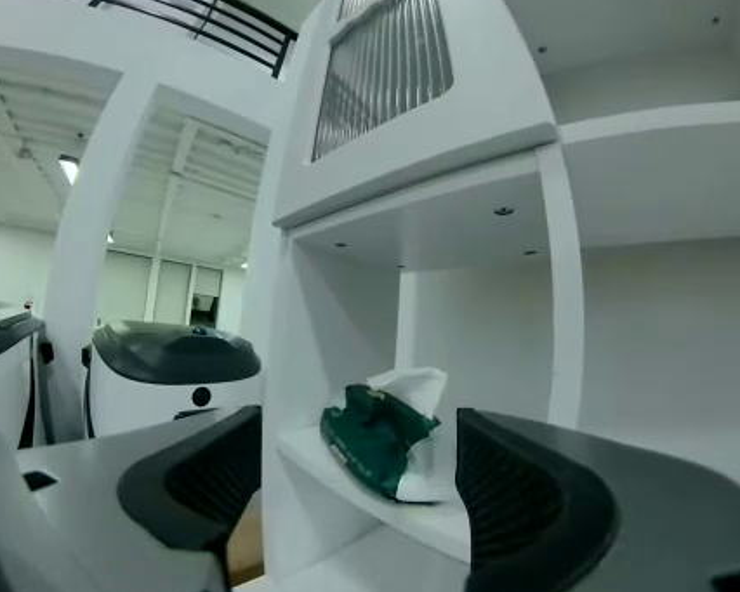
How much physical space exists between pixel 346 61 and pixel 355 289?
0.31 m

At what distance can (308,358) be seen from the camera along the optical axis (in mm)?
312

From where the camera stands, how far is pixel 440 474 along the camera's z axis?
0.534 ft

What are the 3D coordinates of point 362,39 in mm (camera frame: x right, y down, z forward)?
(-5, -326, 249)

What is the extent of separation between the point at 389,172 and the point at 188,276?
6454 millimetres

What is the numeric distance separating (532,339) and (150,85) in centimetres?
192.9

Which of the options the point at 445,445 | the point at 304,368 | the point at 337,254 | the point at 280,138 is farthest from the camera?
the point at 280,138

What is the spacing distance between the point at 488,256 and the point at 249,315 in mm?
1185

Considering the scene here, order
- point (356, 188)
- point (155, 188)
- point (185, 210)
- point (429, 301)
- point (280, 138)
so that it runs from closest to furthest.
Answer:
point (356, 188) < point (429, 301) < point (280, 138) < point (155, 188) < point (185, 210)

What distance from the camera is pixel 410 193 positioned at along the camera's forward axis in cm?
19.3

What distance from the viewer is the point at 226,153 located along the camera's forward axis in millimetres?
1906

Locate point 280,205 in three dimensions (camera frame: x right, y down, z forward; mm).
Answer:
(-108, -109, 296)

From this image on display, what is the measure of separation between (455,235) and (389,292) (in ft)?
0.64

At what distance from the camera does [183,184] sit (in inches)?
88.98

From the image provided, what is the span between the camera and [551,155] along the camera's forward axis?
0.410ft

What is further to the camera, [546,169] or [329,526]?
[329,526]

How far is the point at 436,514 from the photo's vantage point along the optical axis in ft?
0.51

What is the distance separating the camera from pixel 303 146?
0.944 feet

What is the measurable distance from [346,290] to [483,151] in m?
0.25

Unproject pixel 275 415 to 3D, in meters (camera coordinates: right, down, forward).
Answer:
(-0.108, 0.139, 0.279)

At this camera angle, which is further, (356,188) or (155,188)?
(155,188)

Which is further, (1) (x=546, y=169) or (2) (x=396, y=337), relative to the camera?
(2) (x=396, y=337)

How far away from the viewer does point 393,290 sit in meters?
0.44
